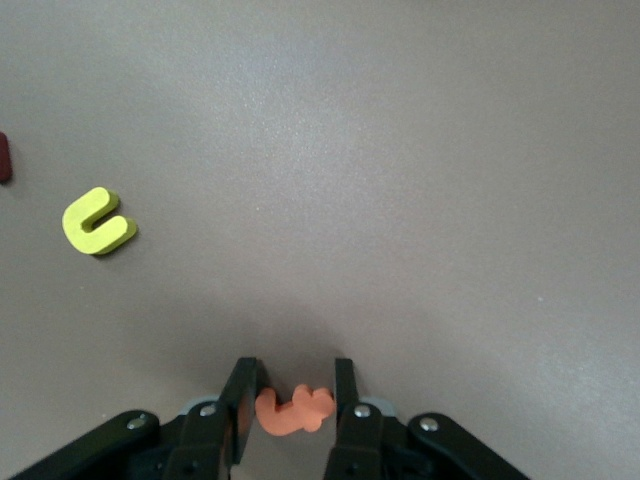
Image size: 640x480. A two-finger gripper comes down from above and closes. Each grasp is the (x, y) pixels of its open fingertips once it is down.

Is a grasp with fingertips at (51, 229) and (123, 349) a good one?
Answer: No

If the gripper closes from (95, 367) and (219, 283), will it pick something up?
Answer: No

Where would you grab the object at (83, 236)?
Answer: [[57, 255], [147, 192]]

